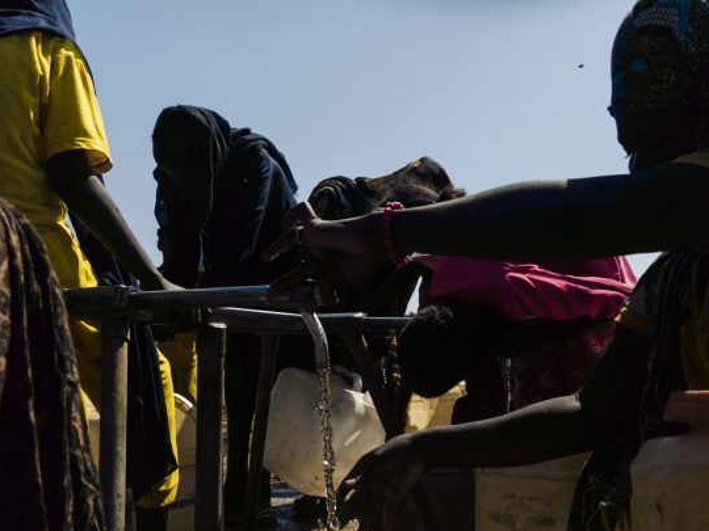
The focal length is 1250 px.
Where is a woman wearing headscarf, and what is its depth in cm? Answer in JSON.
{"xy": [221, 239], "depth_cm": 399.7}
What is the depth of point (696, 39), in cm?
174.0
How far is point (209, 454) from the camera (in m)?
2.68
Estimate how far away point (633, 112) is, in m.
1.81
